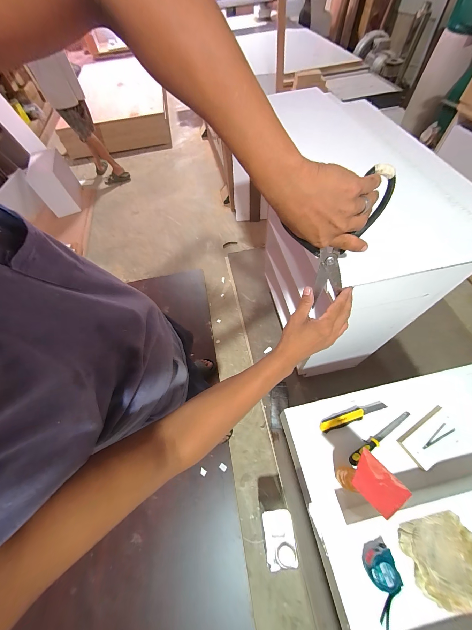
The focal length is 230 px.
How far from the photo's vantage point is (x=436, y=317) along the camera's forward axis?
1345 millimetres

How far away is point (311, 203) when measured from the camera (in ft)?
0.814

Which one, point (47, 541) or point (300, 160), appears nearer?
point (47, 541)

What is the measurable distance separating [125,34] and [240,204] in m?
1.915

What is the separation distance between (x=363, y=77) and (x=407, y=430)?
2.657 metres

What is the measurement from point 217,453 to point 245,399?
3.308 feet

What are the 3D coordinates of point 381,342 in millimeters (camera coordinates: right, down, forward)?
(597, 112, 937)

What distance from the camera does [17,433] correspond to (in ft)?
0.541

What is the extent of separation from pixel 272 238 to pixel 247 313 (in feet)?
1.587

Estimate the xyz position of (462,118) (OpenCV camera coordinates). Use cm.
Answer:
(141.8, -122.8, 143.2)

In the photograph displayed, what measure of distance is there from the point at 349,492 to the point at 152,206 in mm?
2479

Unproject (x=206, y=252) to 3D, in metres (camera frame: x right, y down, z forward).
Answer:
(-0.238, -0.511, 1.869)

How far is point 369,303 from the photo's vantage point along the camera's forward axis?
0.621 metres

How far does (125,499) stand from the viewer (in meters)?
0.231

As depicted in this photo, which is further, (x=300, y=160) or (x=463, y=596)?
(x=463, y=596)

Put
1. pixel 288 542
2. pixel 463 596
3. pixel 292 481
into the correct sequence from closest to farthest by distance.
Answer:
pixel 463 596 < pixel 288 542 < pixel 292 481

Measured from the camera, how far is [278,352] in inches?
14.96

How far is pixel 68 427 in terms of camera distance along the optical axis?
0.207 m

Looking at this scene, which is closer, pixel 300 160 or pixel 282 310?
pixel 300 160

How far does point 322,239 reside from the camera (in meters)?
0.284

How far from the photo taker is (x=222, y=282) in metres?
1.732

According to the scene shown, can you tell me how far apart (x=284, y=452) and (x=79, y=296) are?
1.115 metres

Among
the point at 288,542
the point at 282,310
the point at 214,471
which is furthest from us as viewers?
the point at 282,310
